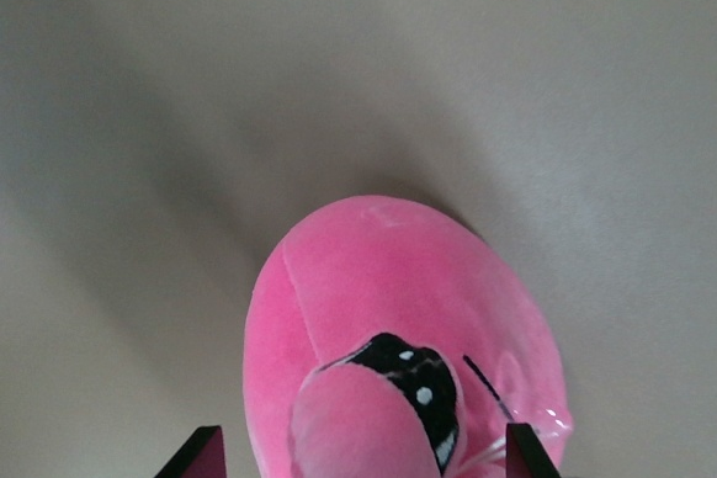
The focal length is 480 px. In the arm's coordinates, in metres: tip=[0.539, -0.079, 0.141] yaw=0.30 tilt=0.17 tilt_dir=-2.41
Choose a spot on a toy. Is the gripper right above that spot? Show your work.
Toy: at (398, 344)
Where the gripper would land: (377, 403)
Error right in the picture: about 0.006 m
Error up in the picture: about 0.015 m
Picture right, in the arm's axes = (cos(yaw), sin(yaw)) = (cos(0.30), sin(0.30)) = (0.955, 0.296)
Picture up, in the arm's axes = (-sin(yaw), cos(yaw)) = (-0.296, 0.955)
Move = error right * picture right + error up * picture up = 0.006 * (0.955, 0.296) + 0.015 * (-0.296, 0.955) = (0.001, 0.016) m
New position = tip + move = (0.539, -0.079) + (0.001, 0.016) = (0.540, -0.063) m
Distance to move = sqrt(0.001^2 + 0.016^2) = 0.016 m
Lined up (within 0.02 m)? 0.016 < 0.02, so yes
